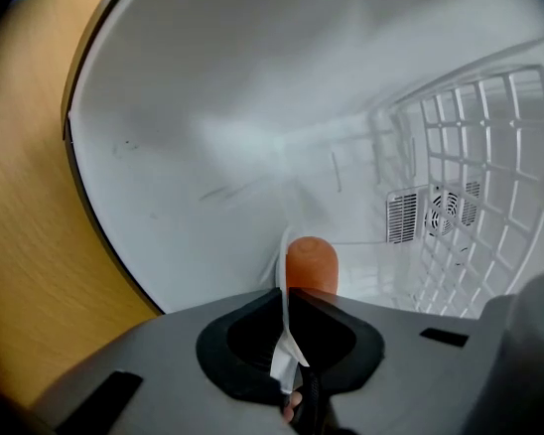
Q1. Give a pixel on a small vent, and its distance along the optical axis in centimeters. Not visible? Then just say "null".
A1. (402, 217), 19 centimeters

